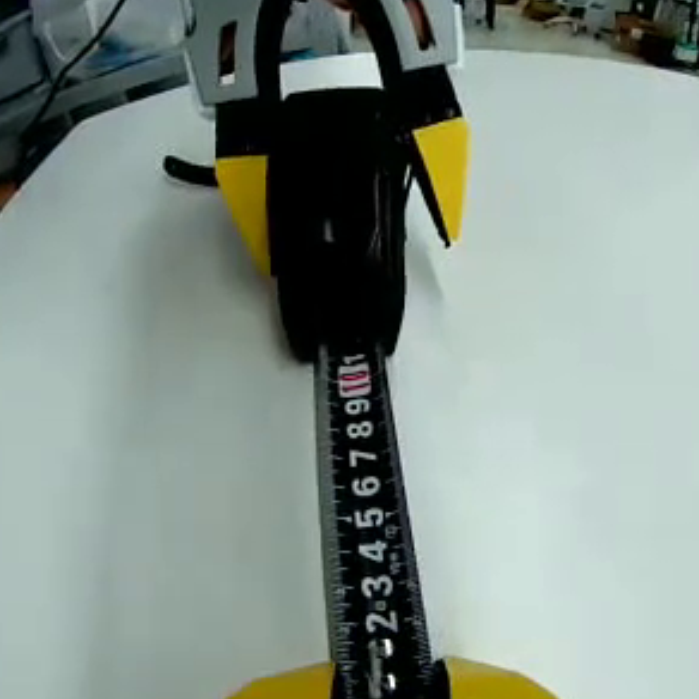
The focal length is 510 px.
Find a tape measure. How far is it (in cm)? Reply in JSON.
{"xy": [377, 623], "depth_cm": 12.1}
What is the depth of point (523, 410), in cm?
17.4
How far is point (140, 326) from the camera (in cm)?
20.8
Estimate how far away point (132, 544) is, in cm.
14.9
